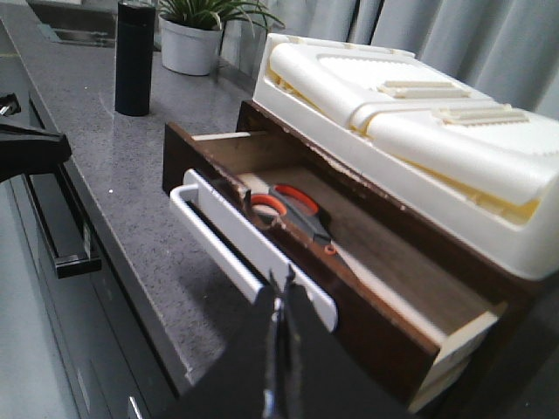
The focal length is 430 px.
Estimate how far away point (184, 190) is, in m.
0.36
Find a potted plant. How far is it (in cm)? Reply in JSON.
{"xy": [190, 24], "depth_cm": 119.2}
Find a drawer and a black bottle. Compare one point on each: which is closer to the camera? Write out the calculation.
Drawer: at (412, 327), depth: about 23.3 cm
Black bottle: at (136, 15), depth: about 79.1 cm
Depths: 23.3 < 79.1
Closer to the camera: drawer
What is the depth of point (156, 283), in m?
0.50
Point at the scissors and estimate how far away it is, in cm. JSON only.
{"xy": [288, 201], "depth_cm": 44.5}
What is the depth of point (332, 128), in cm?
38.2
